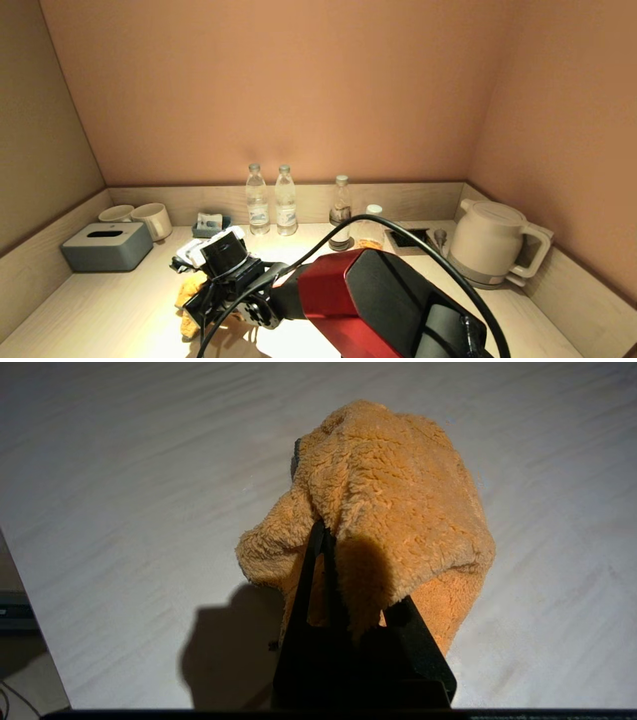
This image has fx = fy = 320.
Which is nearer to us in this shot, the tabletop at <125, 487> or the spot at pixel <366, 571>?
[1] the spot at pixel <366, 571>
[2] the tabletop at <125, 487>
[1] the spot at pixel <366, 571>
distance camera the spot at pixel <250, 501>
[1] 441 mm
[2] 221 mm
[2] 221 mm
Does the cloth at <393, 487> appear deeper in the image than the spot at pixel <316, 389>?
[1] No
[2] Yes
[1] No
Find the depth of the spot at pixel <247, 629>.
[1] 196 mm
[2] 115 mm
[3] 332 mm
[1] 196 mm
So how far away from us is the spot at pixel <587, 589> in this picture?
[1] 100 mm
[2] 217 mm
[2] 217 mm
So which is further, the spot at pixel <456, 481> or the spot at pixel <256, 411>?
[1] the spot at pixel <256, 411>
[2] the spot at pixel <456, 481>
[1] the spot at pixel <256, 411>
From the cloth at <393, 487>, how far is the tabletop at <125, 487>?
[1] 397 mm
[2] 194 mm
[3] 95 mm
[2] 194 mm
